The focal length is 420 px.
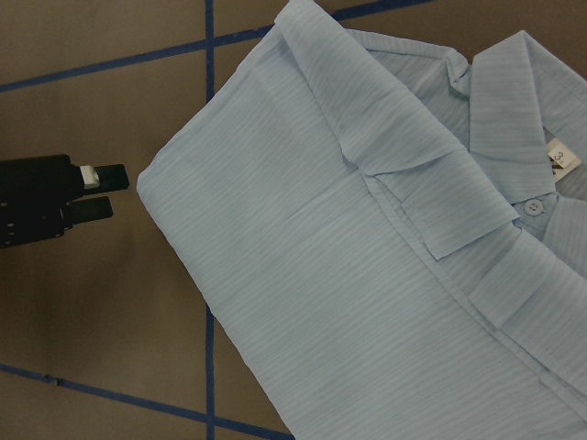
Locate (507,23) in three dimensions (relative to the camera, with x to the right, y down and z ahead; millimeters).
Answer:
(163, -150, 324)

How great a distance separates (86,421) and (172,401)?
14.6cm

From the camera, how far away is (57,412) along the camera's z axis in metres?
0.546

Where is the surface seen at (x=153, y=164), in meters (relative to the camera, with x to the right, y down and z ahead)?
(-0.153, -0.059, 0.461)

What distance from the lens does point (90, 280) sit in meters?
0.515

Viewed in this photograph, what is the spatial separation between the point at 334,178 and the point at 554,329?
0.207 metres

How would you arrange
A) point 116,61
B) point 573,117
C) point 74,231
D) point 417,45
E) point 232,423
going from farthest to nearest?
point 74,231 → point 116,61 → point 232,423 → point 417,45 → point 573,117

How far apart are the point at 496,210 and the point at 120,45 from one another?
1.437ft

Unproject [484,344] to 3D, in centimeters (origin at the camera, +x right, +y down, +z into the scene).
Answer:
(14.9, 9.8, 33.1)

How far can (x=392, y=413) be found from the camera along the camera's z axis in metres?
0.361

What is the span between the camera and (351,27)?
37.5 centimetres

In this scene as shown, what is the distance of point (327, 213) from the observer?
0.383 metres

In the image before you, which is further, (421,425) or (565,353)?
(421,425)

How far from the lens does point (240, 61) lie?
1.391 ft

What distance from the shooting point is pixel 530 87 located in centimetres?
31.5

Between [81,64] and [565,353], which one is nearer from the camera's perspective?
[565,353]

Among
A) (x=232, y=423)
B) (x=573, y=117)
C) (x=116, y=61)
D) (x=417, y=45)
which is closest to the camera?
(x=573, y=117)

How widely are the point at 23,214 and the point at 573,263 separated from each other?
0.423m

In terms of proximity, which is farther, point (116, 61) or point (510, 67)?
point (116, 61)

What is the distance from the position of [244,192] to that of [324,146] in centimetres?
9.4

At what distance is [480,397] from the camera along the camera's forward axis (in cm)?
33.3

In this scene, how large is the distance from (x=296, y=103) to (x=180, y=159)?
143 millimetres

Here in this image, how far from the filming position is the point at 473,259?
1.098 feet
